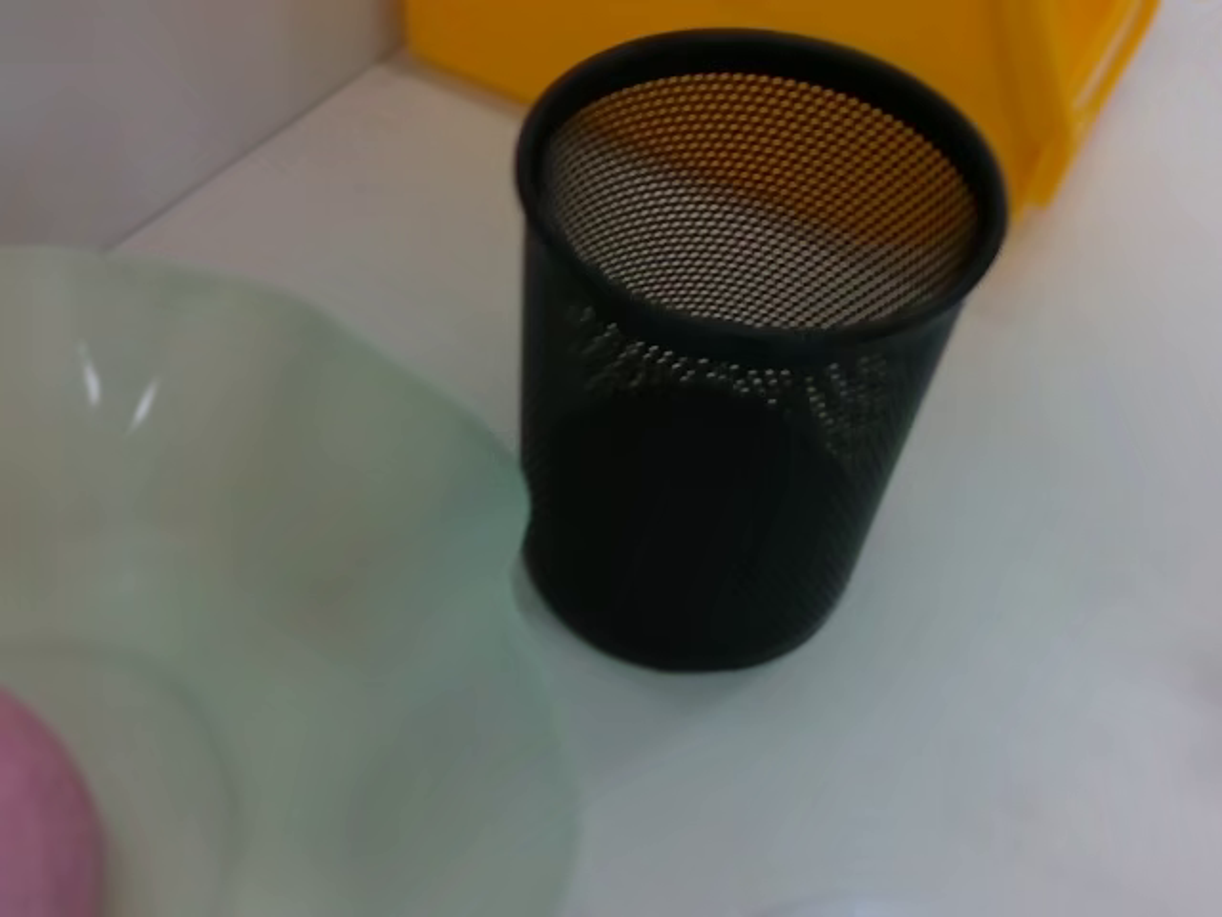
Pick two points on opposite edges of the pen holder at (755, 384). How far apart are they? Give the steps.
Real size ≈ 7.3 cm
Edge pixels: (524, 354), (946, 344)
Size in pixels = √((946 - 524)² + (354 - 344)²) = 422 px
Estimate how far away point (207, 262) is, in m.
0.323
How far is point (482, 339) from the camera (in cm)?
31.1
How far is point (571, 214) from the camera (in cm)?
22.6
